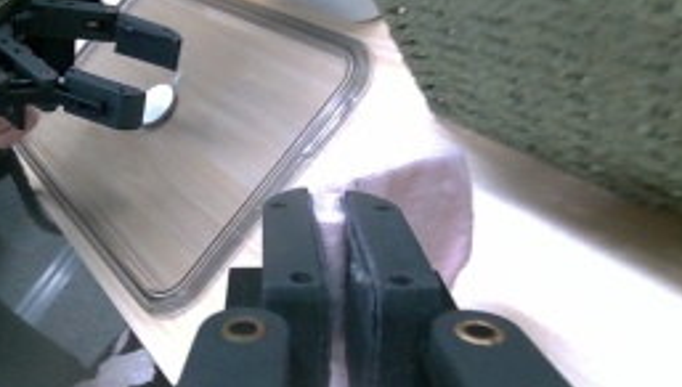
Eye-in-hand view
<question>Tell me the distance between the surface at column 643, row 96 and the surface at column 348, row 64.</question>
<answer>191 millimeters.</answer>
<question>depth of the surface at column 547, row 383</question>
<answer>64 millimeters.</answer>
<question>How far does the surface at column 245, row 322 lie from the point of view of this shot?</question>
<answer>70 millimeters.</answer>
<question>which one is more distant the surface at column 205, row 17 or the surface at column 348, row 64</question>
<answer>The surface at column 205, row 17.</answer>
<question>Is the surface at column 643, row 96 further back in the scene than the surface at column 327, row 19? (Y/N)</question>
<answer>N.</answer>
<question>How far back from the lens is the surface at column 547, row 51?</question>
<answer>199 millimeters.</answer>
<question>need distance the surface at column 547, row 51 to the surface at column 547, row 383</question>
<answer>157 millimeters.</answer>
